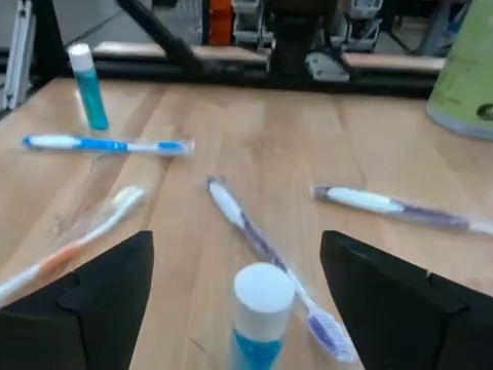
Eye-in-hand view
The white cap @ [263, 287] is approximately 20 mm in width.
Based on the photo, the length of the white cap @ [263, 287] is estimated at 29 mm.
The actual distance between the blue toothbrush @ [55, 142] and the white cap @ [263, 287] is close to 307 mm.
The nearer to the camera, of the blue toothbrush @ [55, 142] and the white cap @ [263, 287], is the white cap.
